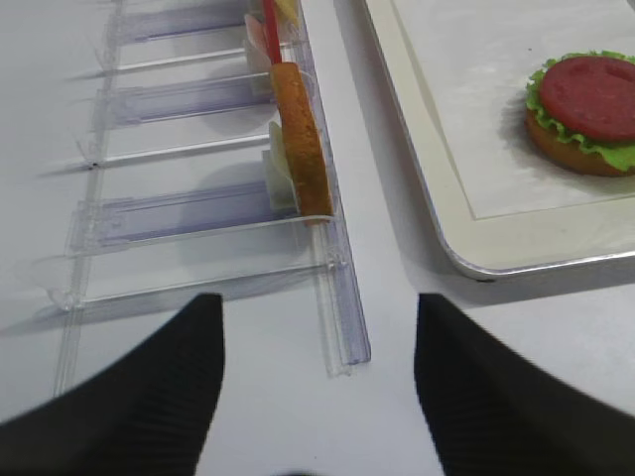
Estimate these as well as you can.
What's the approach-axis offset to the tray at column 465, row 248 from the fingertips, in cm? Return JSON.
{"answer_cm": 17.3}
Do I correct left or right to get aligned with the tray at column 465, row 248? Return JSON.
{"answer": "right"}
